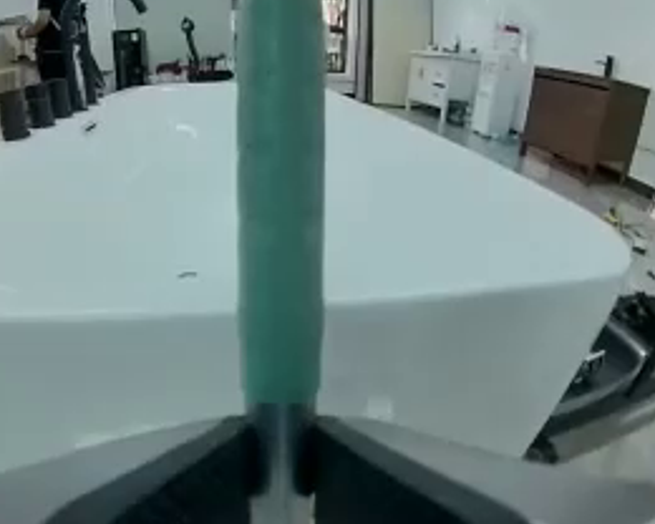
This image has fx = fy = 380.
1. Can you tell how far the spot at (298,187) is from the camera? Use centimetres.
Estimated at 8.3 cm.
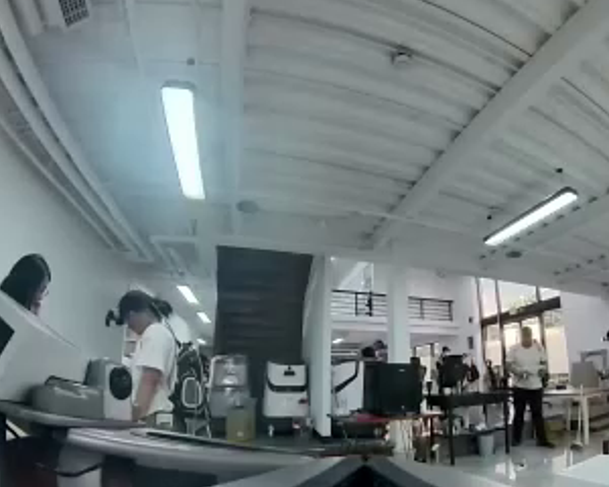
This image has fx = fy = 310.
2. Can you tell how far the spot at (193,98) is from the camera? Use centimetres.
Estimated at 166.6 cm.
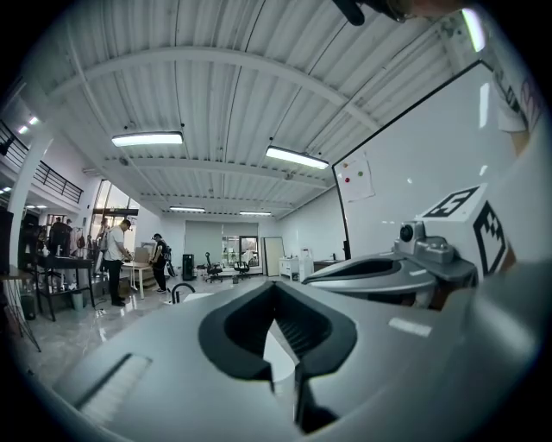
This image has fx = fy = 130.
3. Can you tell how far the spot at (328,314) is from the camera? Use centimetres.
Estimated at 6.0 cm.
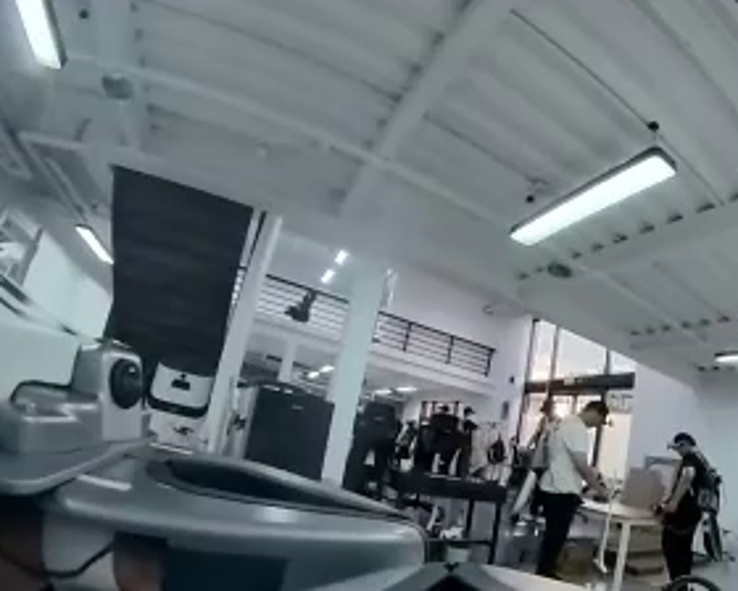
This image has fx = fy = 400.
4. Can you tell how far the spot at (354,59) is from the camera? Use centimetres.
Estimated at 200.3 cm.
